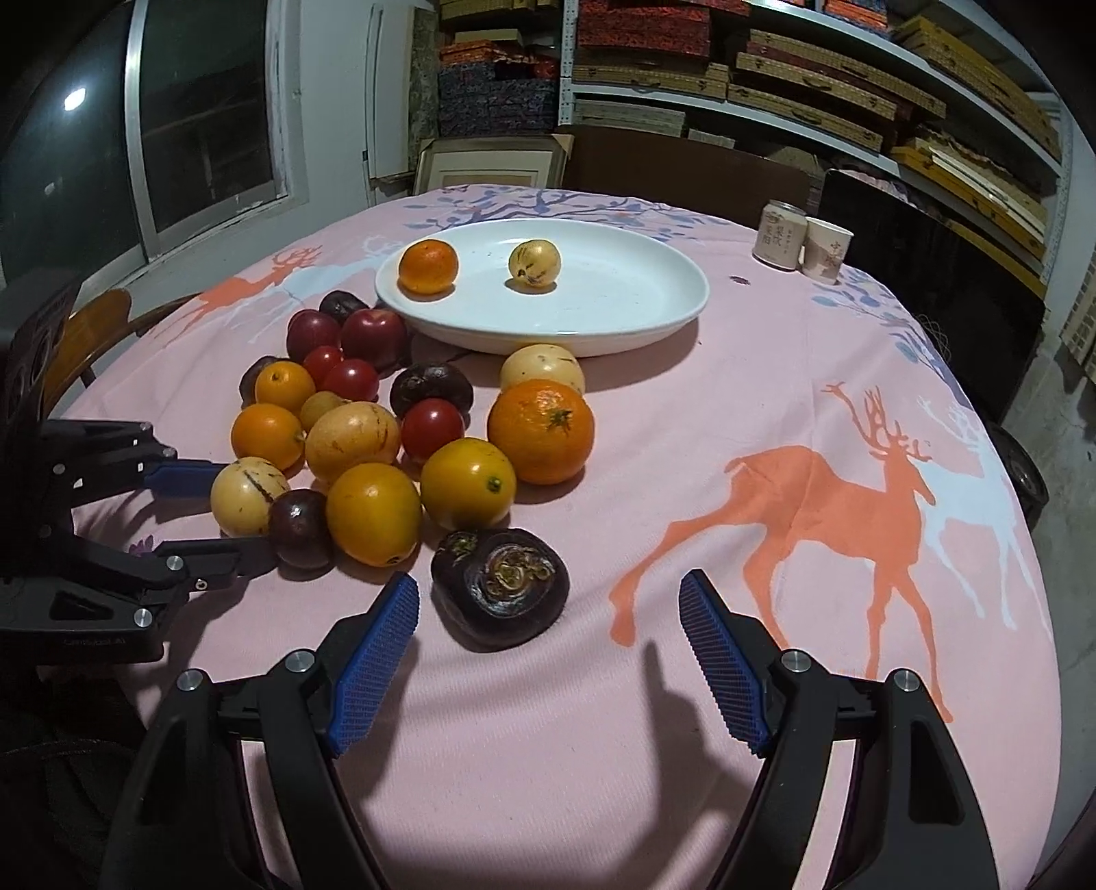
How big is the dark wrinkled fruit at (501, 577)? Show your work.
True span ≈ 4.3 cm
Opposite edges: (466, 530), (543, 632)
Span in the image = √((543 - 466)² + (632 - 530)²) = 128 px
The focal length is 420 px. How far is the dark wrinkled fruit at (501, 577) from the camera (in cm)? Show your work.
Distance from the camera = focal length × true span / span in the image = 420 × 4.3 / 128 = 14.1 cm
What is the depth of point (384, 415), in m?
0.168
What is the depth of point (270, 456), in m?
0.165
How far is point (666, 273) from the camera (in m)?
0.331
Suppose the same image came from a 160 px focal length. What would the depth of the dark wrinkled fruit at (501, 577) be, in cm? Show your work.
Distance from the camera = focal length × true span / span in the image = 160 × 4.3 / 128 = 5.4 cm
